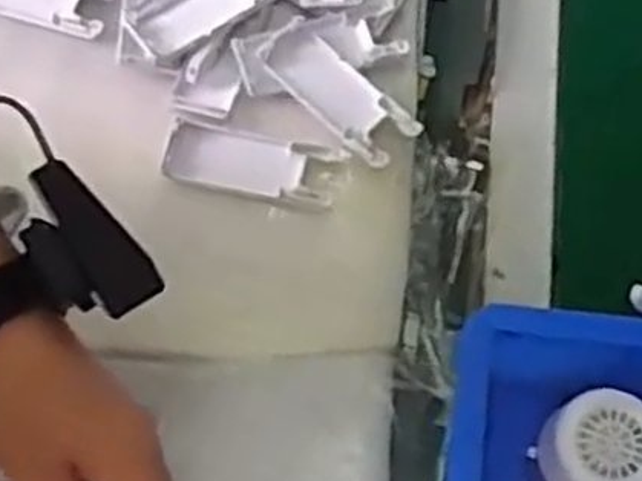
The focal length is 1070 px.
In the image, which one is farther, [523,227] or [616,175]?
[616,175]

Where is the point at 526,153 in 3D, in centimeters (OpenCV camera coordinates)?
(12.7, -5.3, 66.1)

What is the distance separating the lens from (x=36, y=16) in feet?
2.217

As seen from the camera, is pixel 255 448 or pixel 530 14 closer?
pixel 255 448

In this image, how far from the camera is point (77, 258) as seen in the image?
449 mm

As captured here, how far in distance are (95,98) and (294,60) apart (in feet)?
0.406

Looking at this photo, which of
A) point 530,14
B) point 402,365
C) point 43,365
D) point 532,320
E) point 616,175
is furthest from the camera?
point 616,175

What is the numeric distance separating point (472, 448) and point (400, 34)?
0.261 meters

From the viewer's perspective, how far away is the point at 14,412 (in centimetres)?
44.3

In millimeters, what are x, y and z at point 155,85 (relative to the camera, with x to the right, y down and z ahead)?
(-101, -95, 656)

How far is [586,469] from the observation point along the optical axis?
55.1 cm

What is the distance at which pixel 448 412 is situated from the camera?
60.5cm

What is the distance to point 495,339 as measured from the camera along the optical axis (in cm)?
56.7

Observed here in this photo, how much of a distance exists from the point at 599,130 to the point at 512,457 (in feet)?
0.946

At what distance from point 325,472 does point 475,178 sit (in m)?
0.196

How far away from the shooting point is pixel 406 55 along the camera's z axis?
680 mm

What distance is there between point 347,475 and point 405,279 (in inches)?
4.63

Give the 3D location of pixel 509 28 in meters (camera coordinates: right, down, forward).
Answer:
(0.122, -0.137, 0.690)

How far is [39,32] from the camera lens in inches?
26.45

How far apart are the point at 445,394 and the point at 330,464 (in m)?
0.076

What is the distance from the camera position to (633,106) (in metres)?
0.756

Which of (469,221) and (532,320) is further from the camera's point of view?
(469,221)

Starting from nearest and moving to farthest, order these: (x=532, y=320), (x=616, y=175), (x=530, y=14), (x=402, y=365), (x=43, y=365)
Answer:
(x=43, y=365) < (x=532, y=320) < (x=402, y=365) < (x=530, y=14) < (x=616, y=175)
